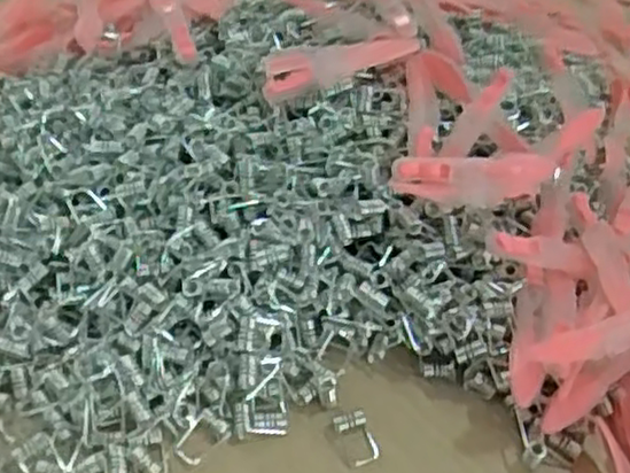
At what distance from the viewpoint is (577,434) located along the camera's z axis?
0.348m

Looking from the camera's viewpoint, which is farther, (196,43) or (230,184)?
(196,43)

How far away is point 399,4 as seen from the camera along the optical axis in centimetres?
45.2

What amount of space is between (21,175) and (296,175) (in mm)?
140

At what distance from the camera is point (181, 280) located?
364 mm

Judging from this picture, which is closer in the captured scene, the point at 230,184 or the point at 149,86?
the point at 230,184

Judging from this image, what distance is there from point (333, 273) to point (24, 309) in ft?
0.450

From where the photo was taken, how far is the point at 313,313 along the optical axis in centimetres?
37.4

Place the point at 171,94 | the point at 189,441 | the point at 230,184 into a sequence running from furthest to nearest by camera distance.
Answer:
the point at 171,94, the point at 230,184, the point at 189,441

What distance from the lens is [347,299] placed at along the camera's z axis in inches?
14.33

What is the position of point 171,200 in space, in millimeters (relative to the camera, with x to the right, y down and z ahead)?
(-67, -17, 391)

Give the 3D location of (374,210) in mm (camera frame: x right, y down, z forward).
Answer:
(27, -12, 379)

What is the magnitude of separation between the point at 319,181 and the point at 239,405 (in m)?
0.108

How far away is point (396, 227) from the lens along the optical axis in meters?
0.380

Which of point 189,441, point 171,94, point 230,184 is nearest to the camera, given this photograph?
point 189,441

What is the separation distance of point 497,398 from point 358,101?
155mm

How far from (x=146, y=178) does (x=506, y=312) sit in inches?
6.99

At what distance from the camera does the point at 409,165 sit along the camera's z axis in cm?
37.4

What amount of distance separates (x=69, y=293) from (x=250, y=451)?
4.25 inches

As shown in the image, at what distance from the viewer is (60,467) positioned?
0.331 metres

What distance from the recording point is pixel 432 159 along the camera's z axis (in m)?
0.376

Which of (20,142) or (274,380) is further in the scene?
(20,142)

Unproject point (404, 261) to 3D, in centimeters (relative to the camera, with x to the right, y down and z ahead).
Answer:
(4.0, 1.1, 37.0)
